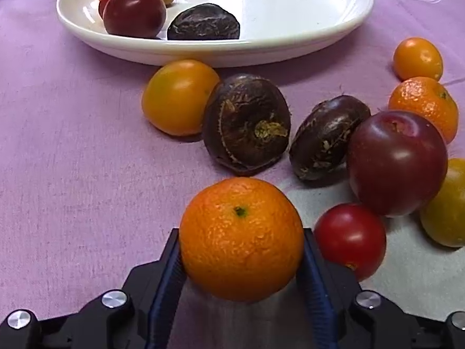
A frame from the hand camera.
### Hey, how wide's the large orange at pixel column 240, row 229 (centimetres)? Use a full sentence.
In reality, the large orange at pixel column 240, row 229 is 4.0 cm wide.

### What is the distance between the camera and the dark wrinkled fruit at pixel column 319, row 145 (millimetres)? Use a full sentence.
The dark wrinkled fruit at pixel column 319, row 145 has a depth from the camera of 123 mm.

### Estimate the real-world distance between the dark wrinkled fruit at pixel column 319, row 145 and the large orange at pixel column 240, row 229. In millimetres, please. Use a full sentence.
Measured in 3D, the distance from the dark wrinkled fruit at pixel column 319, row 145 to the large orange at pixel column 240, row 229 is 48 mm.

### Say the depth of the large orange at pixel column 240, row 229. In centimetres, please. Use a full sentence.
Measured from the camera, the large orange at pixel column 240, row 229 is 9.7 cm away.

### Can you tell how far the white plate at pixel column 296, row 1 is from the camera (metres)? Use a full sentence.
In this image, the depth of the white plate at pixel column 296, row 1 is roughly 0.256 m.

